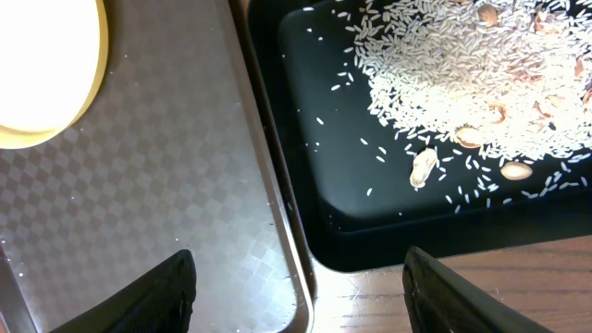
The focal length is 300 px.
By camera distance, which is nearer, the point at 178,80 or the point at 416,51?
the point at 416,51

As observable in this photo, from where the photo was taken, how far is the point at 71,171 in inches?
10.25

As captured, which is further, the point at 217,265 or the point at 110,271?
the point at 110,271

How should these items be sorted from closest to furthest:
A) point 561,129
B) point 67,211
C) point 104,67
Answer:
point 561,129 → point 104,67 → point 67,211

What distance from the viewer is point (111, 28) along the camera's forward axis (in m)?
0.231

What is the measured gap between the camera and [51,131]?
0.812 feet

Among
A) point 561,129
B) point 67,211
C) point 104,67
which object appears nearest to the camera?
point 561,129

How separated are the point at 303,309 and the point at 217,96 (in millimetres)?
184

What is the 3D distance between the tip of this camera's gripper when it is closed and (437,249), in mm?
134

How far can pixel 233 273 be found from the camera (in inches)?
9.88

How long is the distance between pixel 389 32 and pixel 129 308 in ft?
0.676

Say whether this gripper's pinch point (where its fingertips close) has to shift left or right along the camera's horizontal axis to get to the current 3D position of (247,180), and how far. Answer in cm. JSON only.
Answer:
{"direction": "left", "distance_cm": 3.5}

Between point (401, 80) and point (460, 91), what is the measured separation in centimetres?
3.8

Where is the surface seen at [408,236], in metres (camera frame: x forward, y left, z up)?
(0.212, -0.082, -0.050)

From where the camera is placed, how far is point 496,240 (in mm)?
184

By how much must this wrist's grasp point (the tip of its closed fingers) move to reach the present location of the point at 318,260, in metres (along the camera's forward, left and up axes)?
(0.098, -0.017, -0.026)

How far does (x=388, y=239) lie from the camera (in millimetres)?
214

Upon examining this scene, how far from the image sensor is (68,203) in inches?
10.50

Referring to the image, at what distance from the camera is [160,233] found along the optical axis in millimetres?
256

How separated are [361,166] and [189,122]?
0.136m

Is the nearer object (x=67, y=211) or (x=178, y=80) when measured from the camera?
(x=178, y=80)

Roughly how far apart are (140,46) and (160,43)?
1.8cm

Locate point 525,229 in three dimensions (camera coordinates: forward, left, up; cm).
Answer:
(18.5, -14.5, -4.0)

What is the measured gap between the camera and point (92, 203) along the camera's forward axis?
263 millimetres

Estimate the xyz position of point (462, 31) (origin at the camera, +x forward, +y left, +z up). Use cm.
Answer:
(19.0, -10.9, 8.5)

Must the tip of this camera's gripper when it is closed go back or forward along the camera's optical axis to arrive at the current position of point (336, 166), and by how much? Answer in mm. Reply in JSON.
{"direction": "forward", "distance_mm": 126}

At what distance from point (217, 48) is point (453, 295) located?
212mm
